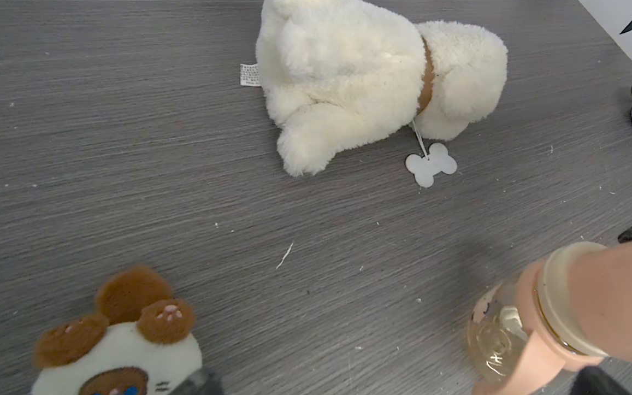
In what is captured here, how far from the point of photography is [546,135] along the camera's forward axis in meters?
0.41

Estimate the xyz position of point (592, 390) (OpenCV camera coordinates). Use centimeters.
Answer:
(6.3, 4.2, 7.4)

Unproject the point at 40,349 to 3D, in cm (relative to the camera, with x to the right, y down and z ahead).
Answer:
(-13.4, 7.1, 22.0)

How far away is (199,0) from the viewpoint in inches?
16.91

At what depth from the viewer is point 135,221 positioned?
11.72 inches

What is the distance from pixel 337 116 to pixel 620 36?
2.351ft

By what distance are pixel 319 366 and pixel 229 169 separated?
16.5cm

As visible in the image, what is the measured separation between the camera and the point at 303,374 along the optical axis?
0.26 meters

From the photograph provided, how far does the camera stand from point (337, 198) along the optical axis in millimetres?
328

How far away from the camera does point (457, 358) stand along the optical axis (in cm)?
27.4

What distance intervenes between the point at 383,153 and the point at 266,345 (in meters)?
0.19

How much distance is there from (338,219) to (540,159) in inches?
10.27

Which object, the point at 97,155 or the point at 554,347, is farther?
the point at 97,155

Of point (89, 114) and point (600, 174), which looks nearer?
point (89, 114)

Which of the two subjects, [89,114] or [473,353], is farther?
[89,114]

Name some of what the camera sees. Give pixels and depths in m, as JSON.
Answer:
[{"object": "amber bottle", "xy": [489, 338], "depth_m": 0.238}]

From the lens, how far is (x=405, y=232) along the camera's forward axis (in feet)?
1.05

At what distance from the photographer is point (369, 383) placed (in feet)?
0.86
